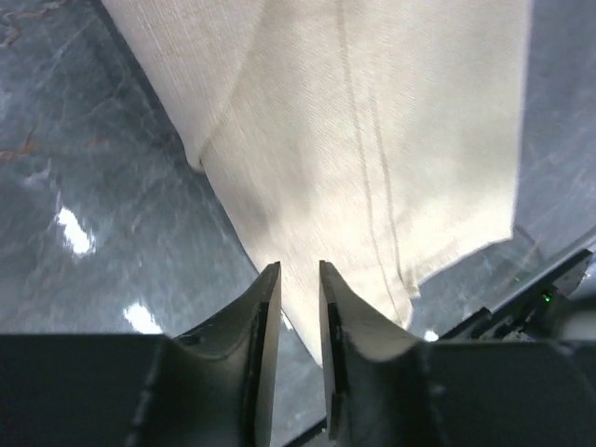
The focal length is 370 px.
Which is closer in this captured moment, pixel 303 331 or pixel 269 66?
pixel 269 66

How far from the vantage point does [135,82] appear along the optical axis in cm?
11.9

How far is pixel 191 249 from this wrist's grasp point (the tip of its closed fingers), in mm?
51

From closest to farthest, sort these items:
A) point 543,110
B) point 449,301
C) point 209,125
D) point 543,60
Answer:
point 209,125, point 543,60, point 543,110, point 449,301

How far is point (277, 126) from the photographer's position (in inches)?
6.04

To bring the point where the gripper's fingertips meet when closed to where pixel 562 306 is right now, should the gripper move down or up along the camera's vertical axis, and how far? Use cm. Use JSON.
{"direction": "down", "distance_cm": 7.4}

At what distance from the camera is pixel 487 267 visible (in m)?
0.331

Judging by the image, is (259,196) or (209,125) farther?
(259,196)

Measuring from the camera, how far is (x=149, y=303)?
16.6 centimetres

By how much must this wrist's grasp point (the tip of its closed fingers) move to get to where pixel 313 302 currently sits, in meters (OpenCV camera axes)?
(0.007, 0.026, 0.064)

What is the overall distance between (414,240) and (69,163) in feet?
0.644

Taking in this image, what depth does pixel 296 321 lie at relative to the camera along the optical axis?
0.213m

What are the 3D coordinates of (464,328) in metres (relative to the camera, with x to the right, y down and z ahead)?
(0.168, 0.108, 0.379)

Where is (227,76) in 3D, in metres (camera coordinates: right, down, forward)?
(-0.028, -0.054, 0.133)

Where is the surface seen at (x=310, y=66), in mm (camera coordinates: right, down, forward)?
(3, -64, 147)

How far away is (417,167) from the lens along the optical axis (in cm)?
20.9

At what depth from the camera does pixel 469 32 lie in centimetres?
18.0

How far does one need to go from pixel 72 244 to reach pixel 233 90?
83 mm

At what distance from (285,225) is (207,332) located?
4.11 inches

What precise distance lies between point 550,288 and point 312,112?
0.411m

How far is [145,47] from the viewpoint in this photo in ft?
0.380

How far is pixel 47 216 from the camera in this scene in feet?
0.414

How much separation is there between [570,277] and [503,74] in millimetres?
349

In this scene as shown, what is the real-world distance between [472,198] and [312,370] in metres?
0.167

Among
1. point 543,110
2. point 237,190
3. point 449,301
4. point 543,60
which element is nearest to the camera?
point 237,190

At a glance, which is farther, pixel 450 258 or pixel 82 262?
pixel 450 258

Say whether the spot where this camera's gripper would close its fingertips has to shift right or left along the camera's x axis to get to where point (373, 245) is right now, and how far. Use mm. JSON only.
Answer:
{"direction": "right", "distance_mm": 44}
